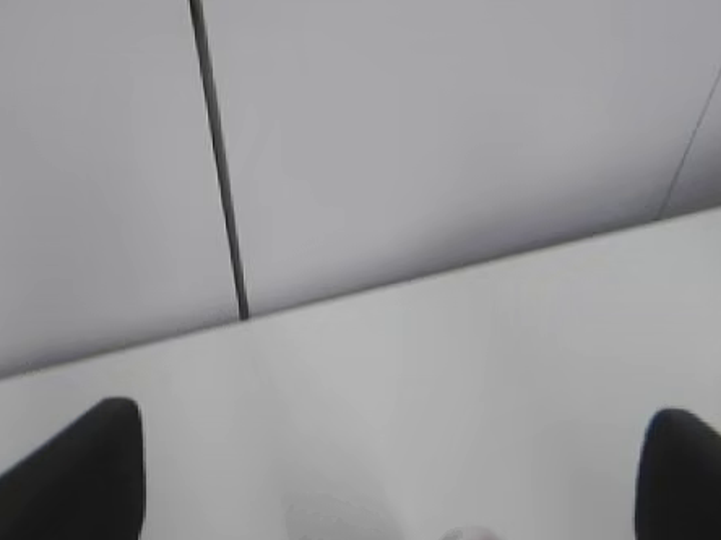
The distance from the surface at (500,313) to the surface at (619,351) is 3.3 in.
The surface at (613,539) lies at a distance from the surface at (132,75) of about 14.7 in.
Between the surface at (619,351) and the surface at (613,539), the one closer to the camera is the surface at (613,539).
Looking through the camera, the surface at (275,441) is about 19.8 in away.
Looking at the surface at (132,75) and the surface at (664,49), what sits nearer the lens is the surface at (132,75).
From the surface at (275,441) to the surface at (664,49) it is 14.8 in.
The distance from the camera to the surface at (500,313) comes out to 22.1 in.
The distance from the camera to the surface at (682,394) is 20.4 in.
